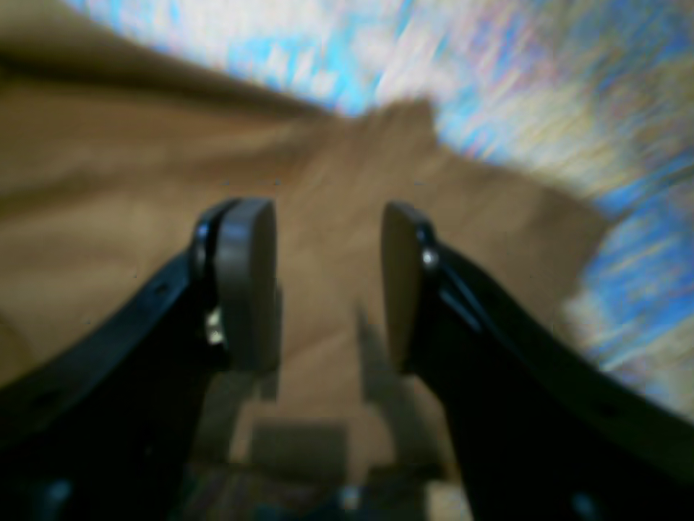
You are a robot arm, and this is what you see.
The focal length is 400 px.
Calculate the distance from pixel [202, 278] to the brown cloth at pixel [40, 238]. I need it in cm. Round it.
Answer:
About 15 cm.
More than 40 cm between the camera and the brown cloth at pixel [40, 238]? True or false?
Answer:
False.
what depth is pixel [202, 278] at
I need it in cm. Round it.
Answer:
About 8 cm.
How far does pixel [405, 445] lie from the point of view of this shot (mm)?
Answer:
About 190 mm.
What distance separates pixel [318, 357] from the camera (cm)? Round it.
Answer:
About 20 cm.
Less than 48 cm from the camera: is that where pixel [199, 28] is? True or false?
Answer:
True.
